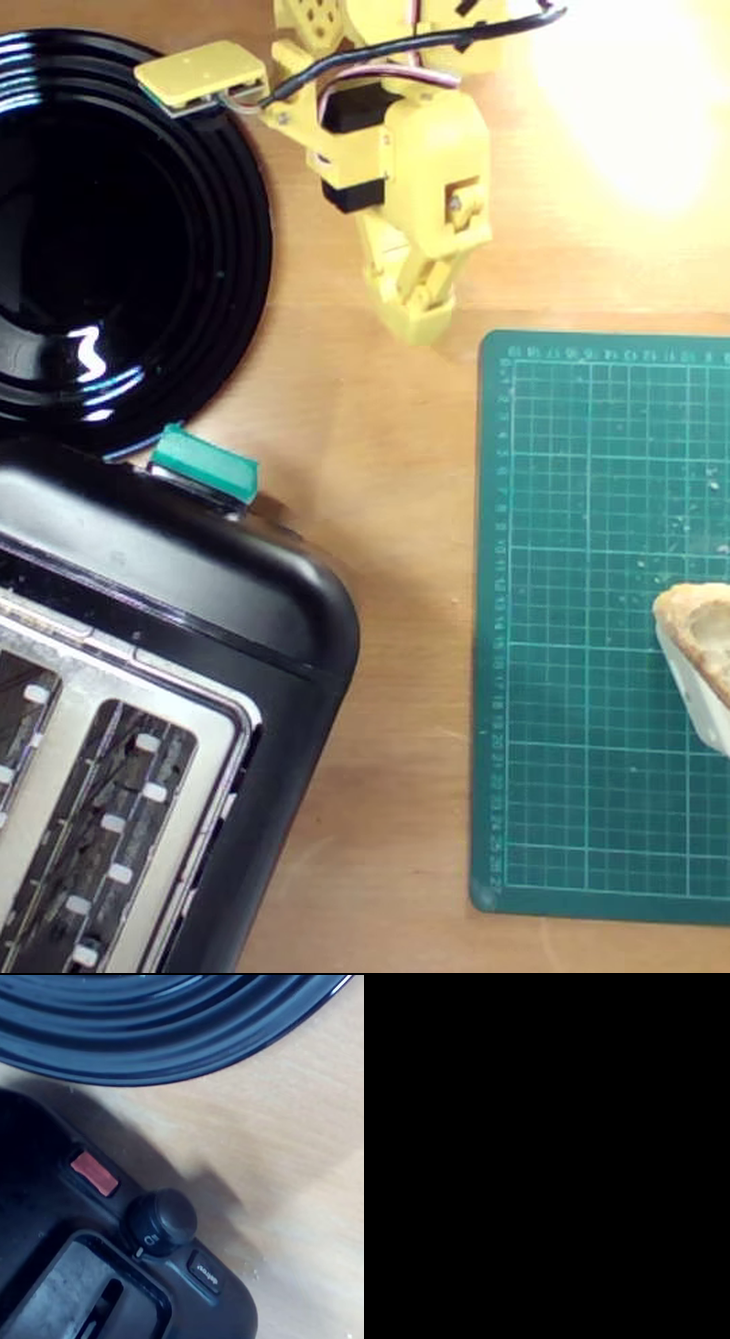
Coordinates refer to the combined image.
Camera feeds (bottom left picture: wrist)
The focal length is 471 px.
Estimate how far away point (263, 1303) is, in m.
0.393
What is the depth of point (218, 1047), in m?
0.236
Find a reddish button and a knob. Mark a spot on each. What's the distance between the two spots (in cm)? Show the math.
Reddish button: pixel (94, 1172), depth ≈ 26.7 cm
Knob: pixel (160, 1222), depth ≈ 26.5 cm
Gap across the image ≈ 4.6 cm
Depth gap = 26.7 − 26.5 = 0.2 cm
Total distance = √(gap across the image² + depth gap²) = √(4.6² + 0.2²) = 4.6 cm
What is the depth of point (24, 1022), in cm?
25.0
